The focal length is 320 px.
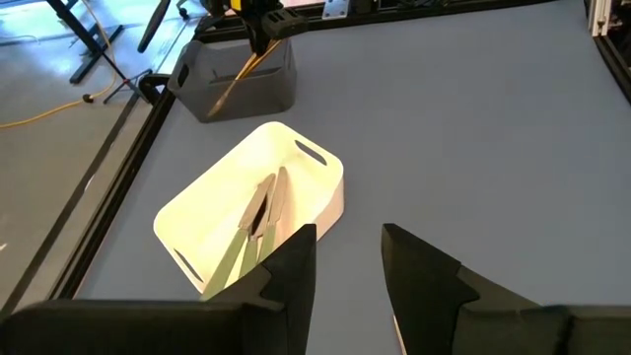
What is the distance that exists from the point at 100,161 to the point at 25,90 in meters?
1.389

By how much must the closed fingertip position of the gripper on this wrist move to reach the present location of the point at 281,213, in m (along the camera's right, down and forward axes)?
(-0.055, 0.020, 0.277)

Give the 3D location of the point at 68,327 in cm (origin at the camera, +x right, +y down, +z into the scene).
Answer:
(-2.8, 1.7, 3.6)

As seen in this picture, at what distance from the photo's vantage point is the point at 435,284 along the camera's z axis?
0.067m

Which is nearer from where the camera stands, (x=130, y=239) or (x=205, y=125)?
(x=130, y=239)

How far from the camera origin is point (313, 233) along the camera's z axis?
97 mm

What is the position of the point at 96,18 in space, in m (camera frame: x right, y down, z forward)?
(-1.972, -1.444, 2.799)

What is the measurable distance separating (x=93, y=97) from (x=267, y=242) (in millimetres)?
2593

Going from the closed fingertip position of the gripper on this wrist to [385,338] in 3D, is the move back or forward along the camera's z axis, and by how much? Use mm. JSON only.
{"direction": "forward", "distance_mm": 209}

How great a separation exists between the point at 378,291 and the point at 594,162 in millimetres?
303

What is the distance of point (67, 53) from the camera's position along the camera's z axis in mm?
2755

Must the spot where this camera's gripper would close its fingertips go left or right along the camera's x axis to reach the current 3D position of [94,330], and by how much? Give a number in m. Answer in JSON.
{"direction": "left", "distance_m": 0.036}

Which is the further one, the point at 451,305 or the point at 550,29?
the point at 550,29

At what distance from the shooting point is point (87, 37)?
2.438 m

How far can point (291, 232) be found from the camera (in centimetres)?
40.2

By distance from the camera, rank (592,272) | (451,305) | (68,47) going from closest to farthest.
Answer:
(451,305) → (592,272) → (68,47)

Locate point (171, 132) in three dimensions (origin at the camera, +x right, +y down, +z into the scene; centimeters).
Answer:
(-26.0, -8.6, 56.1)

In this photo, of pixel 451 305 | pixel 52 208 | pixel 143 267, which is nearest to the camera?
pixel 451 305

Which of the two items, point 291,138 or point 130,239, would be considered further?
point 130,239

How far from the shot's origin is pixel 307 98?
1.783ft

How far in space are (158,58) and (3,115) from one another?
122.5 centimetres

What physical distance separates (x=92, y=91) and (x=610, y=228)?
2.922 metres

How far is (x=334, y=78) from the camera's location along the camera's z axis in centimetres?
55.7

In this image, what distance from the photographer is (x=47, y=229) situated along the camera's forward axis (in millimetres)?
1656

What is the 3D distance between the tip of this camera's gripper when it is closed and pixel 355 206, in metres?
0.301

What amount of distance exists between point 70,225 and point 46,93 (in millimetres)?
1467

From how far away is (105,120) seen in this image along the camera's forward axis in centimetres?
211.0
